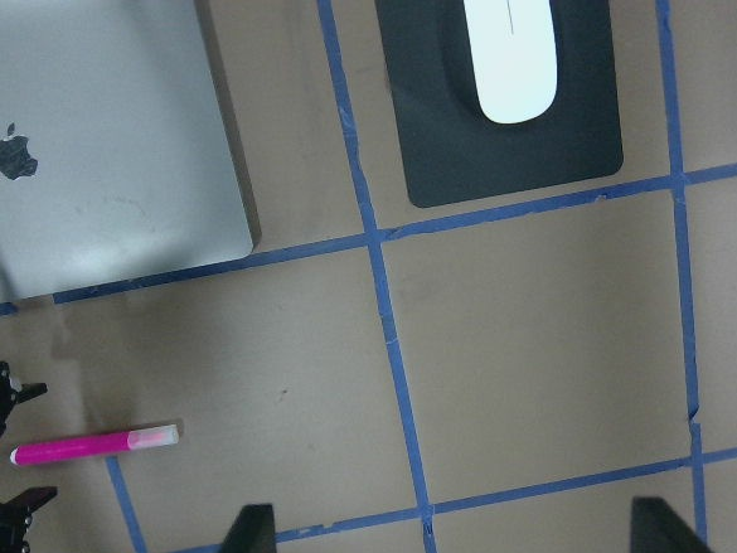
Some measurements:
> how far do I still have to push forward to be even with the mouse
Give it in mm.
280 millimetres.
> Relative to the gripper's current aim, how far over and up or down is the mouse in mm?
Right: 62 millimetres / up: 219 millimetres.
